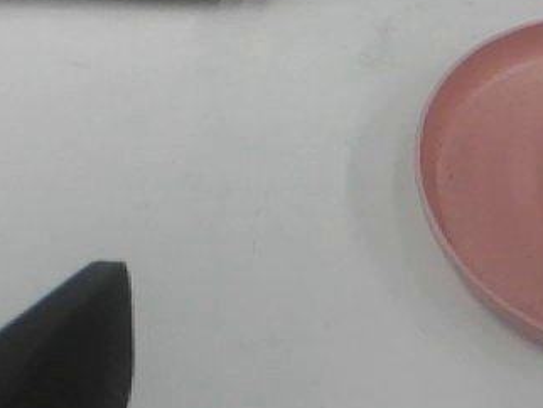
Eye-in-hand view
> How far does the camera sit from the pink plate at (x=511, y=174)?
42.7cm
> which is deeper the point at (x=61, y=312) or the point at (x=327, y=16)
the point at (x=327, y=16)
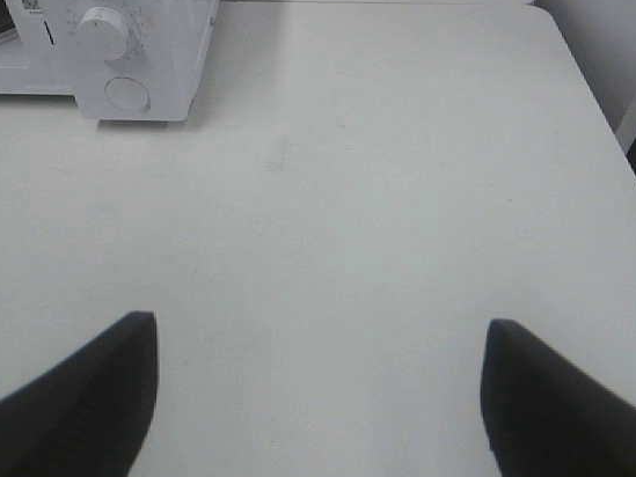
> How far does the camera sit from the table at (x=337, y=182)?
48.6cm
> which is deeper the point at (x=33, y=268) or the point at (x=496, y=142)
the point at (x=496, y=142)
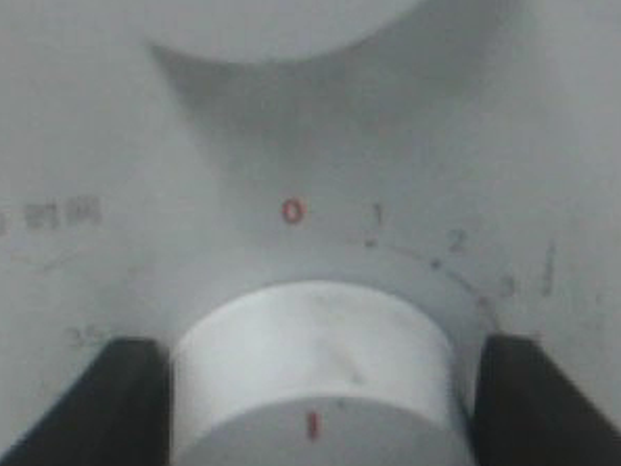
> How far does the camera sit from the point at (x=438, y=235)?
11.6cm
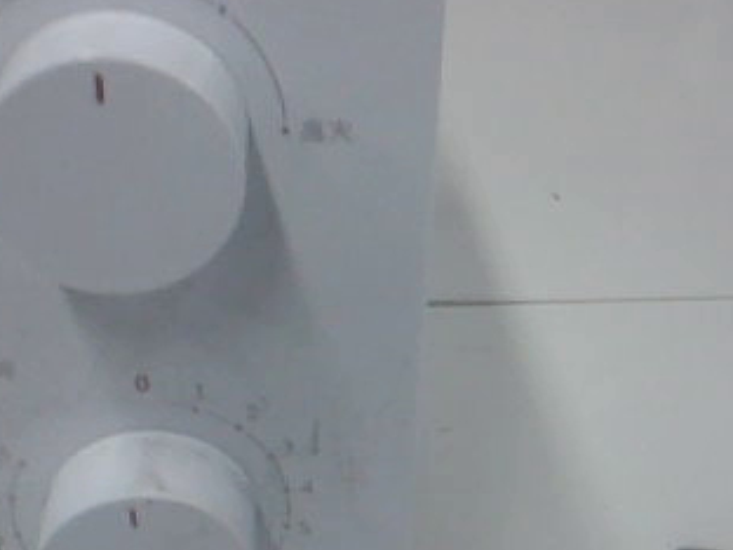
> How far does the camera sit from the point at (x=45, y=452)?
19.8cm
